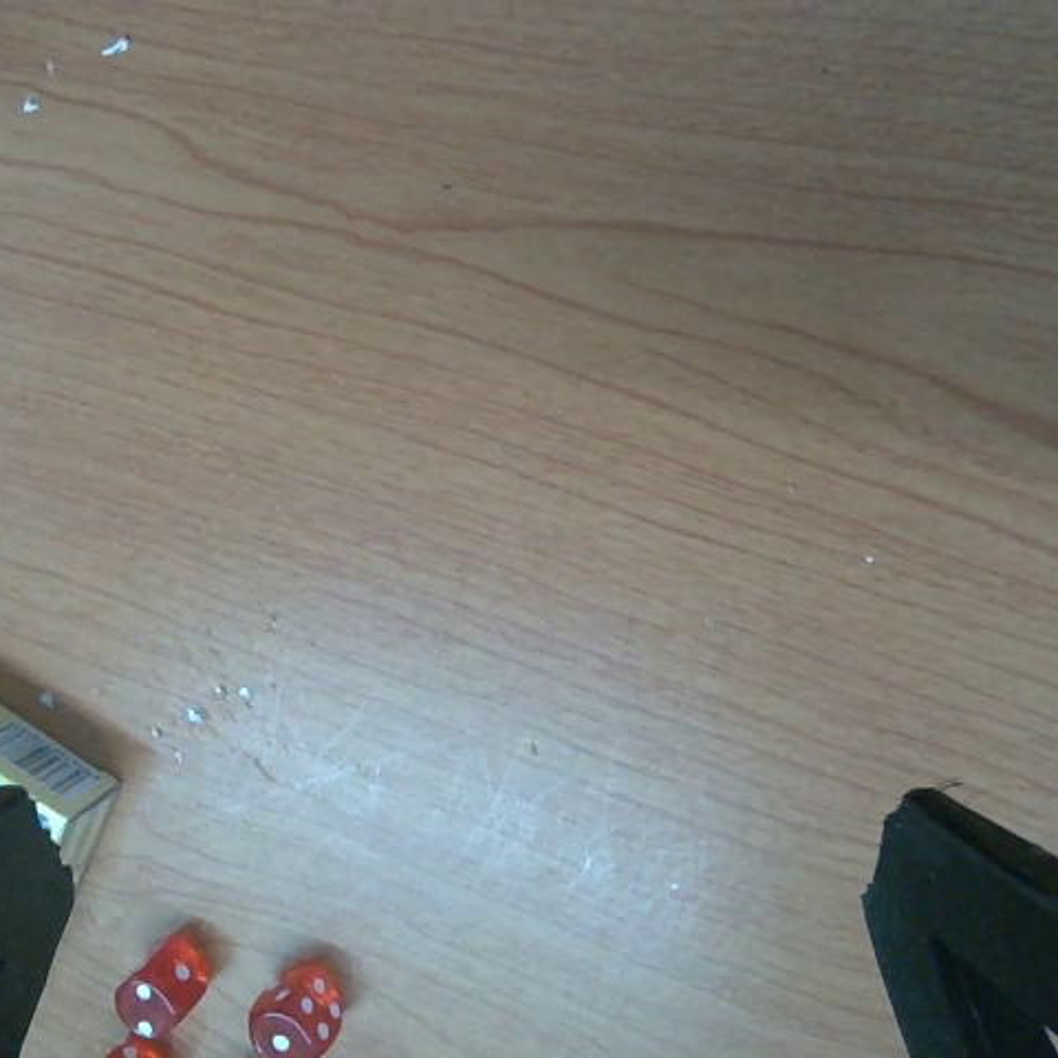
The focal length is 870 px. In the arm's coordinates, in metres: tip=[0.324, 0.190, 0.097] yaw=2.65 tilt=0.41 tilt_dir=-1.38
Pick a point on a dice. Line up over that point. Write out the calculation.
Dice: pixel (298, 1015)
Going straight down, the gripper lands at: (576, 637)
Error right in the image ≈ -0.059 m
Error up in the image ≈ -0.091 m
Image right, in the arm's axes = (cos(yaw), sin(yaw)) = (cos(2.65), sin(2.65)) = (-0.882, 0.472)
Image up, in the arm's axes = (-sin(yaw), cos(yaw)) = (-0.472, -0.882)
Move = error right × image right + error up × image up = -0.059 × (-0.882, 0.472) + (-0.091) × (-0.472, -0.882) = (0.095, 0.052) m
Goal = tip + move = (0.324, 0.190) + (0.095, 0.052) = (0.419, 0.242) m
Distance to move = √(0.095² + 0.052²) = 0.108 m
Already lined up (within 0.02 m)? 0.108 ≥ 0.02, so no
